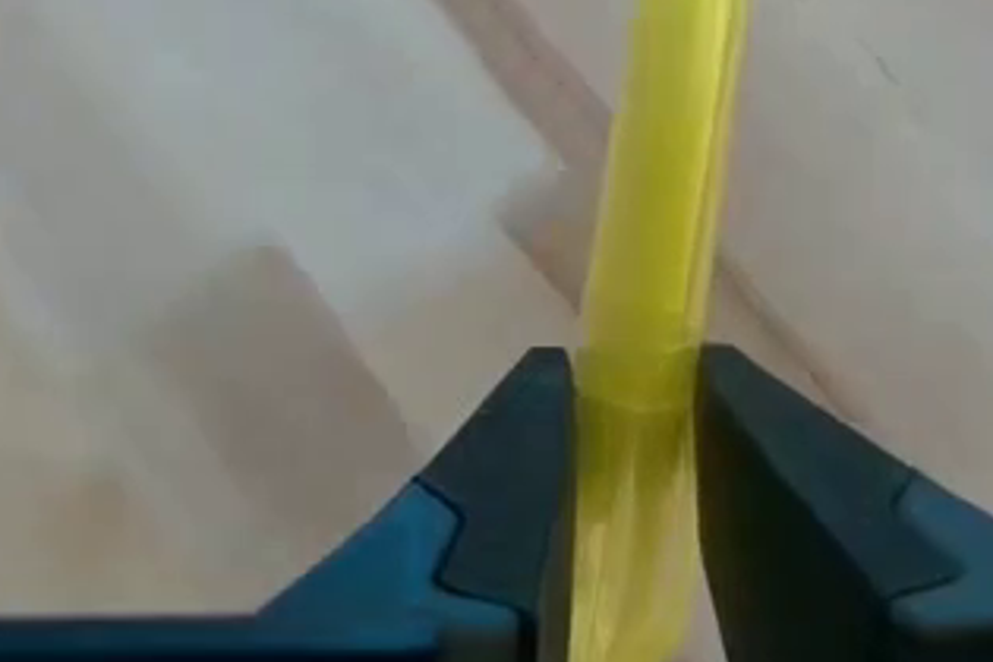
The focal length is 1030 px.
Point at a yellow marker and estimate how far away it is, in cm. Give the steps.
Position in the image: (673, 124)
Endpoints: (589, 274), (708, 285)
Apparent size = sqrt((708 - 589)^2 + (285 - 274)^2) = 120 px
Actual size: about 1.2 cm
Distance = focal length * actual size / apparent size = 1030 * 1.2 / 120 = 10.3 cm
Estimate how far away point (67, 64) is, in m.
0.172
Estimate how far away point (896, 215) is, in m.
0.158
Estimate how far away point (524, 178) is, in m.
0.164
